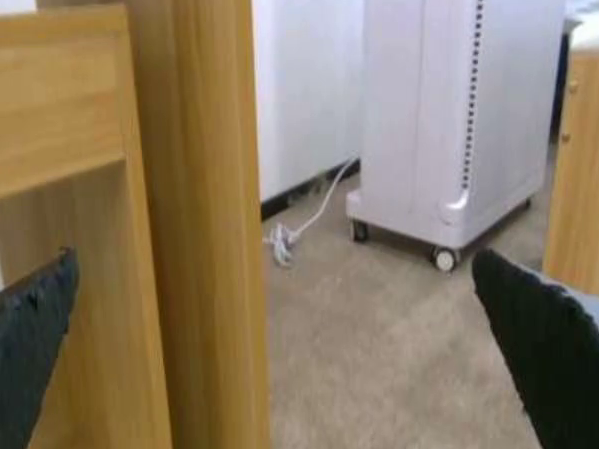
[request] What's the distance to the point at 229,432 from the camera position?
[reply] about 20.9 in
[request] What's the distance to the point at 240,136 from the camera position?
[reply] about 17.0 in
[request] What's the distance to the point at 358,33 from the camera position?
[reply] about 67.6 in
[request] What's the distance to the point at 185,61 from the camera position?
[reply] about 17.8 in
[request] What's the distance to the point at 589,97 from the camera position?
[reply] about 32.5 in
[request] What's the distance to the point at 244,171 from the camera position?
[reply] about 17.4 in
